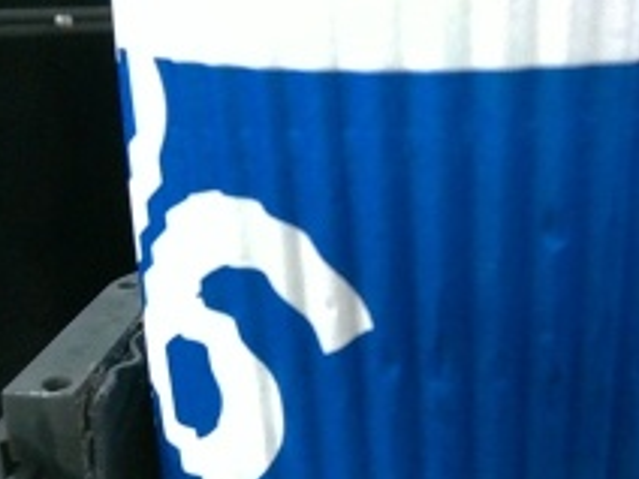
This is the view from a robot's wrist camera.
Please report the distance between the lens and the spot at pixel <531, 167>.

around 4.6 cm

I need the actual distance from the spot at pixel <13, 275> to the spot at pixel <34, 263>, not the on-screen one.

around 3.5 cm

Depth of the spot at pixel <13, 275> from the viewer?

around 104.7 cm

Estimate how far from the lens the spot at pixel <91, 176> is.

around 109.4 cm

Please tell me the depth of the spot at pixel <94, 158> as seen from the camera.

around 109.0 cm

